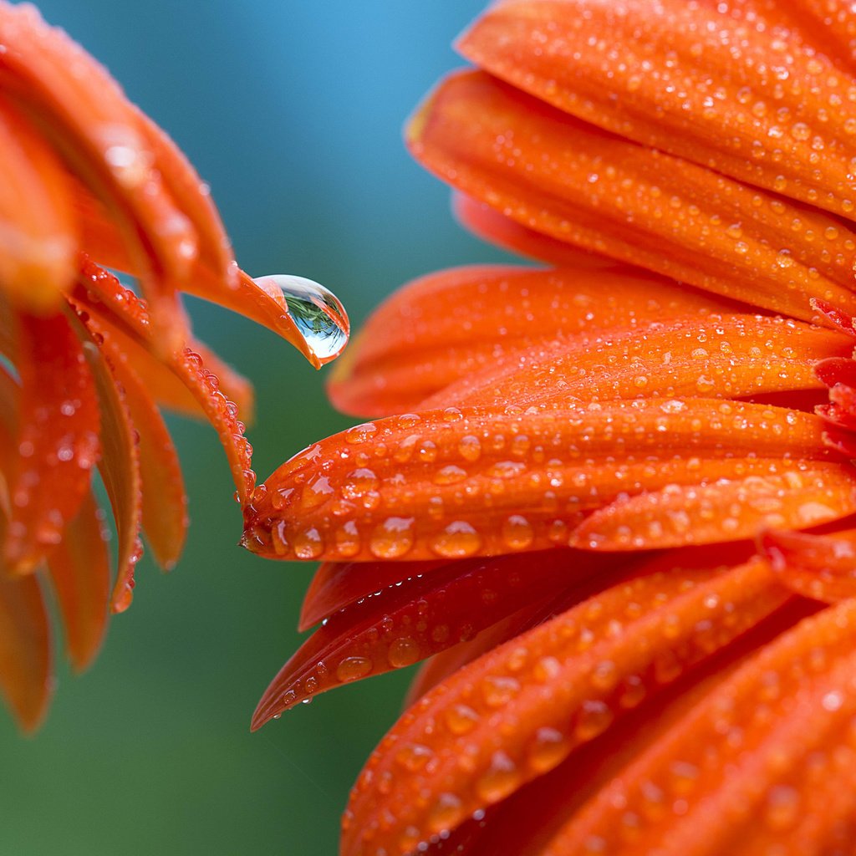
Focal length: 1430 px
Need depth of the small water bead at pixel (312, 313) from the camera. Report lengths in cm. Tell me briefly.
Looks like 8 centimeters.
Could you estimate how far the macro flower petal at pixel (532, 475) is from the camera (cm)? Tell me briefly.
7 centimeters from the camera.
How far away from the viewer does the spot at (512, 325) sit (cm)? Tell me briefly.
Somewhere near 9 centimeters.
